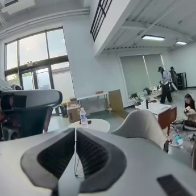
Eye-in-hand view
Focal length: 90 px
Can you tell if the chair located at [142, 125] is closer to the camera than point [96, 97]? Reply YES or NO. YES
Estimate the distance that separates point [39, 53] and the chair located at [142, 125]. 4.51 m
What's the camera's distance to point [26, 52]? 2.83 m
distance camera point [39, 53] 3.06 m
